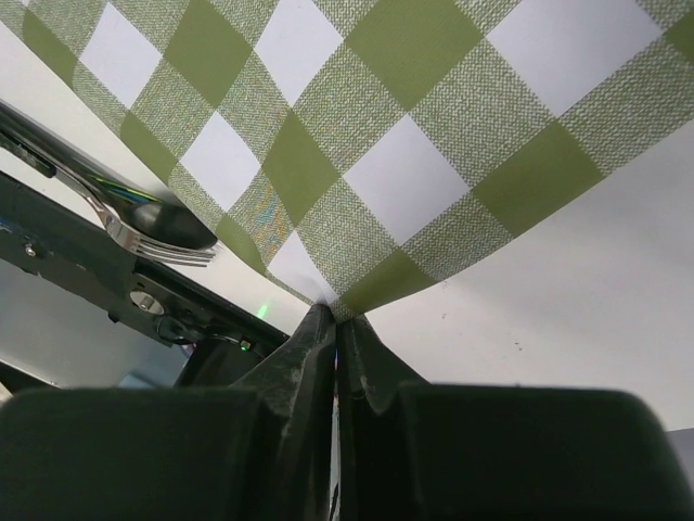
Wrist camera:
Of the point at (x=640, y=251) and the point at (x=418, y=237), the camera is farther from the point at (x=640, y=251).
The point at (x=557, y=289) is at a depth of 20.3 cm.
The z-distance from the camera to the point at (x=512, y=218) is 13.0 cm.
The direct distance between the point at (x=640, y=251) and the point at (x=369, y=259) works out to 11.9 cm.
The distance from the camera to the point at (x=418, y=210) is 13.3 cm.
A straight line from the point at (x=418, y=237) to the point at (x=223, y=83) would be 8.8 cm long.
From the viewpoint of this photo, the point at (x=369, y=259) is 14.0 cm away.
